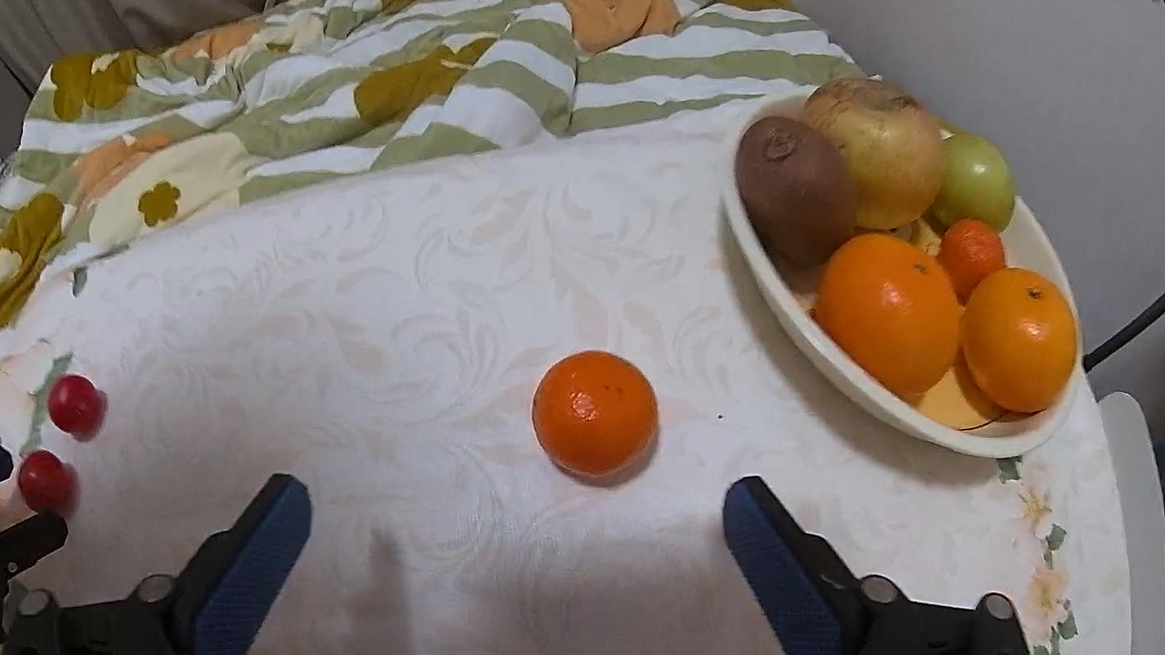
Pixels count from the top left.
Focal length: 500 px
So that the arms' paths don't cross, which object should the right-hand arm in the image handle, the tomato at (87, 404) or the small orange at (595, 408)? The small orange
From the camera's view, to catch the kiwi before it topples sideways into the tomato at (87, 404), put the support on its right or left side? Left
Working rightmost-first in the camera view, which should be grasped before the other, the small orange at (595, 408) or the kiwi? The kiwi
